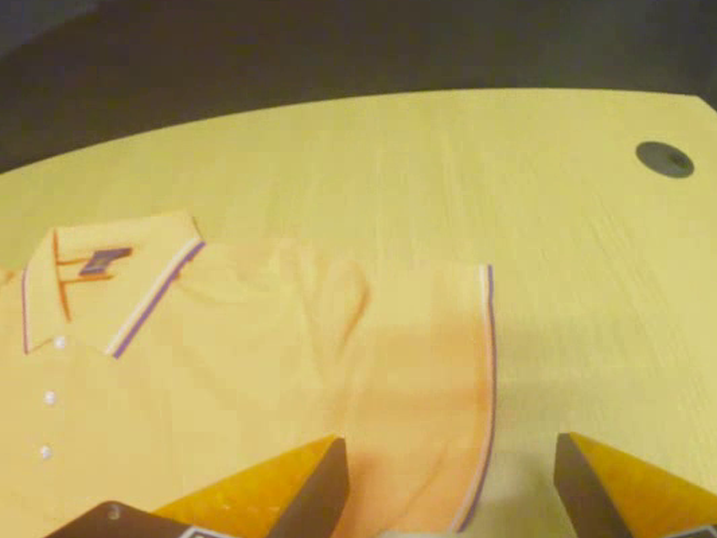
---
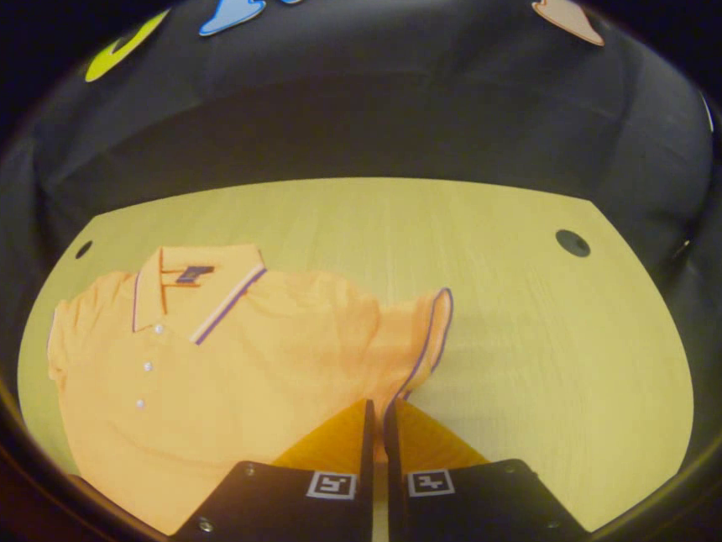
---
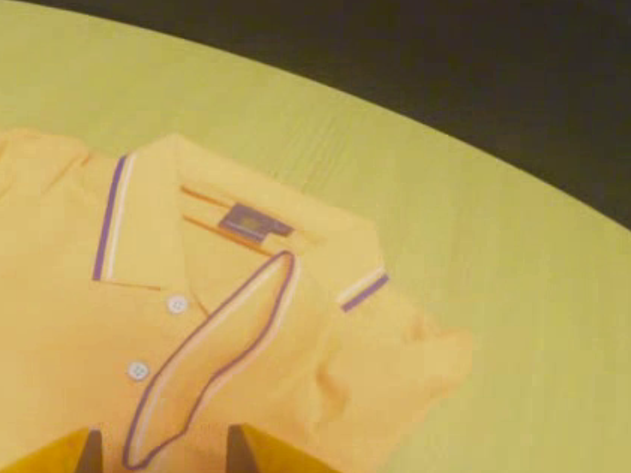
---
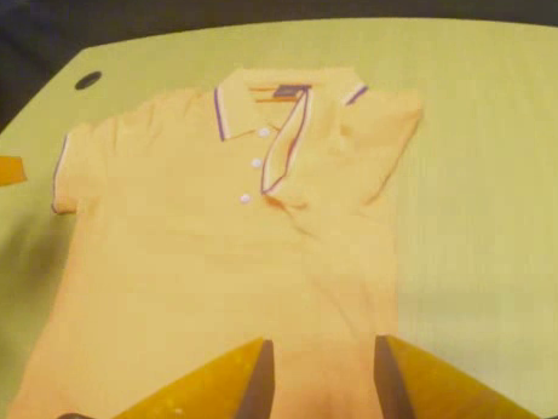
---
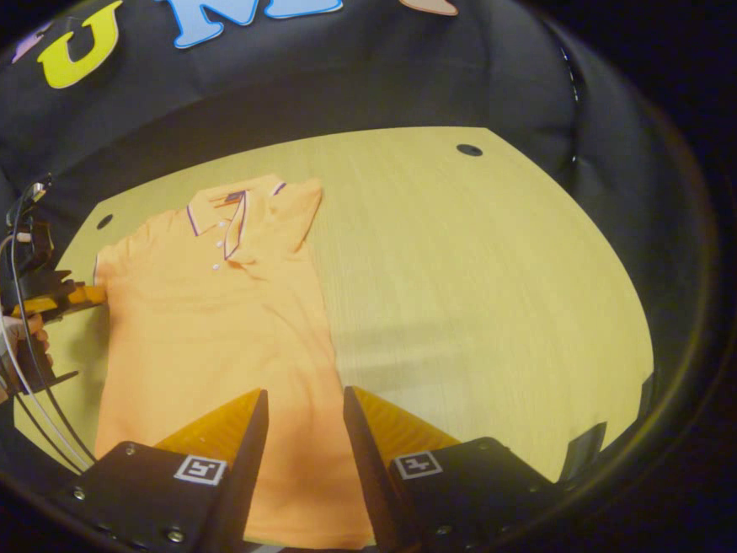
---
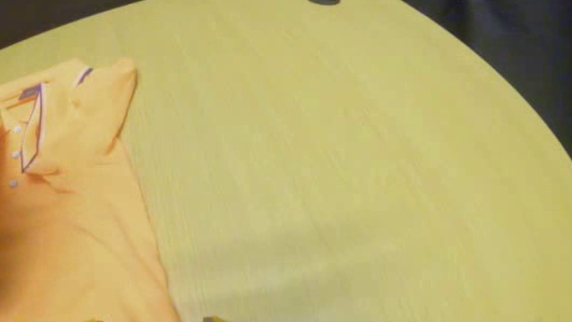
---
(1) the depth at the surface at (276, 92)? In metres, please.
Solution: 0.335 m.
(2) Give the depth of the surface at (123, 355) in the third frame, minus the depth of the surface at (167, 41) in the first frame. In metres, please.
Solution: -0.135 m.
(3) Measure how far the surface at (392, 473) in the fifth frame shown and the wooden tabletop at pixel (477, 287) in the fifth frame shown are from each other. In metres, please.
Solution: 0.227 m.
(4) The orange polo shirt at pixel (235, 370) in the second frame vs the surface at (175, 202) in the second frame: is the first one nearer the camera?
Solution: Yes.
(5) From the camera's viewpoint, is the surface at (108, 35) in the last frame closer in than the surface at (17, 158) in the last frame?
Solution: No.
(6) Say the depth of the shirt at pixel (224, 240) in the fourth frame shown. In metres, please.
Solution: 0.296 m.
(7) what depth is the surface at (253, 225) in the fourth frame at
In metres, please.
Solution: 0.300 m.
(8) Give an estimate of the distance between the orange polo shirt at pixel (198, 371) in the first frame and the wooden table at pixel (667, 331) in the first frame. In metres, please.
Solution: 0.239 m.
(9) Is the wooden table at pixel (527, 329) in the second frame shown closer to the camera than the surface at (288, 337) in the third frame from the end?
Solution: Yes.
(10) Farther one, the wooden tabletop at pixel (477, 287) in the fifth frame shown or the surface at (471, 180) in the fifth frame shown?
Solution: The surface at (471, 180) in the fifth frame shown.
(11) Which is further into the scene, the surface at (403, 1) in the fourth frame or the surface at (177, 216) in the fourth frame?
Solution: The surface at (403, 1) in the fourth frame.
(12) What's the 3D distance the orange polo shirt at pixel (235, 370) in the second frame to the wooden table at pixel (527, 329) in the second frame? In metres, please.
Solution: 0.228 m.
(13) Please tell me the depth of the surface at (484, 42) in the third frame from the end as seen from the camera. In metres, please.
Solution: 0.417 m.
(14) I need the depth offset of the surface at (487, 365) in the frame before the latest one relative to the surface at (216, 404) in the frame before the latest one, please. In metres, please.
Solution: 0.031 m.
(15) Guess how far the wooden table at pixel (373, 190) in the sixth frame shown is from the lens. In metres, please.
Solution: 0.259 m.
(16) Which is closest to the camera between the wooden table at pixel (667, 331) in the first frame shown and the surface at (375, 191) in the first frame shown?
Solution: The wooden table at pixel (667, 331) in the first frame shown.
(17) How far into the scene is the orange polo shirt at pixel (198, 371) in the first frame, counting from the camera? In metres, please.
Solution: 0.207 m.
